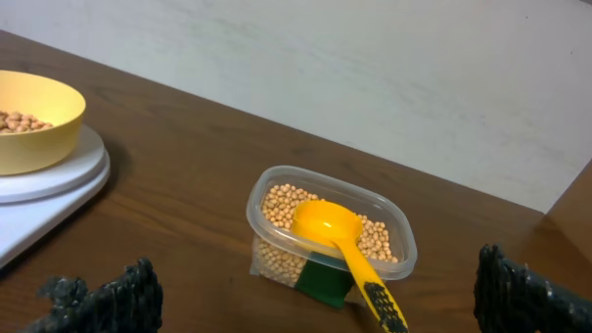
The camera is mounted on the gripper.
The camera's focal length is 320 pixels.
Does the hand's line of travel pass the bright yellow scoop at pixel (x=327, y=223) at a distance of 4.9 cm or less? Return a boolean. false
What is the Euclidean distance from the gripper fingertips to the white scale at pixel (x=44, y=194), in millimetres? 279 mm
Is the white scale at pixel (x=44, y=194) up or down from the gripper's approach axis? down
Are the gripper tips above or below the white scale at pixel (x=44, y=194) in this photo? below
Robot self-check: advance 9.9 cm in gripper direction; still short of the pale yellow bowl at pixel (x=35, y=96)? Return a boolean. true
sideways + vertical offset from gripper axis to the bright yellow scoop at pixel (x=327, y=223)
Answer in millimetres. 15 mm right and 99 mm down
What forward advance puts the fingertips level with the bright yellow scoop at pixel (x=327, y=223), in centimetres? 18.7 cm
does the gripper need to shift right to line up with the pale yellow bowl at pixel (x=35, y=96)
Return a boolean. false
